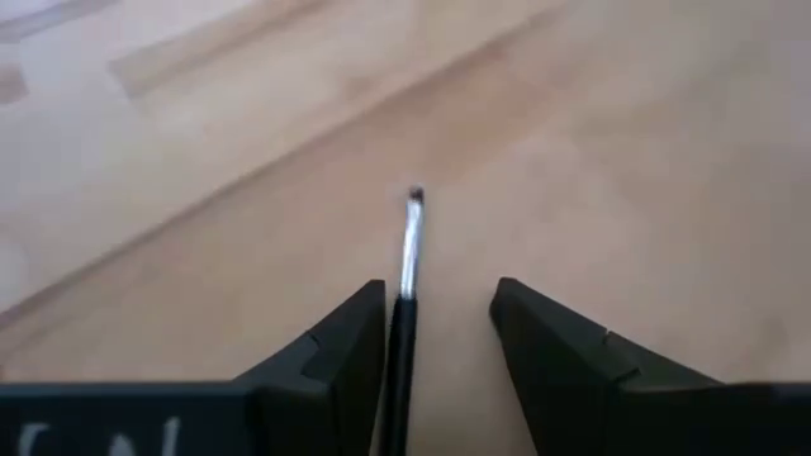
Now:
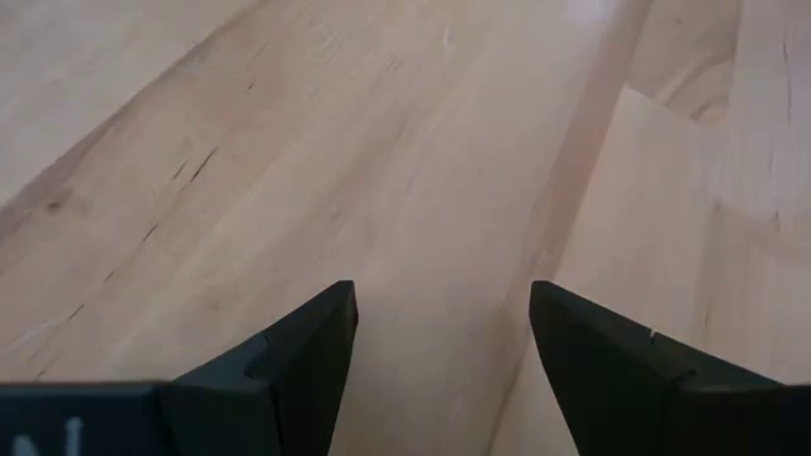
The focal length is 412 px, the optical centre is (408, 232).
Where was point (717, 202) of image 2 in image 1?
out of view
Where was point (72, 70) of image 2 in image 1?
out of view
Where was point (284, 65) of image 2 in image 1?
out of view
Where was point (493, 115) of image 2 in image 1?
out of view
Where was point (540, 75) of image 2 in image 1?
out of view
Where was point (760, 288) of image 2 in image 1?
out of view
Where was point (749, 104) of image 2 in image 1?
out of view
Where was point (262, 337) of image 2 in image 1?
on the gripper
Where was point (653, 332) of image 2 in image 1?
on the gripper
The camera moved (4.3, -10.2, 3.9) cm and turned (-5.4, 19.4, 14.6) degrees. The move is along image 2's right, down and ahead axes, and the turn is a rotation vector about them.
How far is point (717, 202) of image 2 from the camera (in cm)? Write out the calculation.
Match in image 1: out of view, so can't triangulate
Depth by eye ≈ 14.5 cm
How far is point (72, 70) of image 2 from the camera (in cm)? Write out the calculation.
Match in image 1: out of view, so can't triangulate
Depth by eye ≈ 11.4 cm
